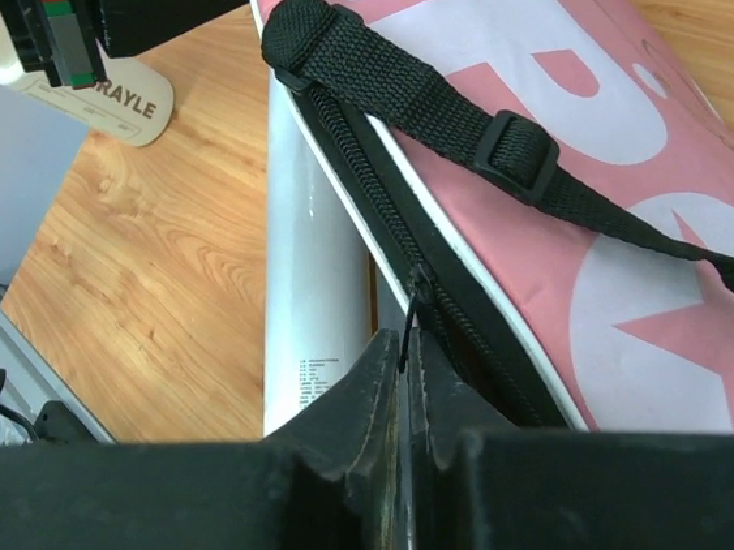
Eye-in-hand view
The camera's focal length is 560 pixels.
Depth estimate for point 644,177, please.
Around 0.172 metres
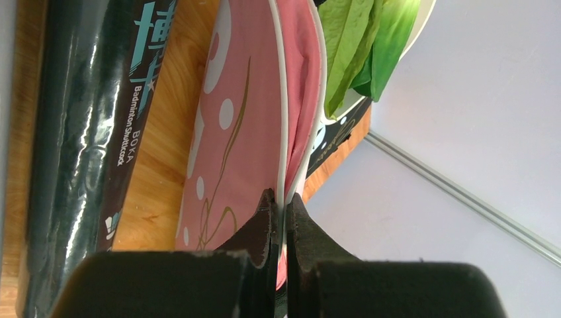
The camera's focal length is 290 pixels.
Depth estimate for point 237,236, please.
Around 0.086 metres
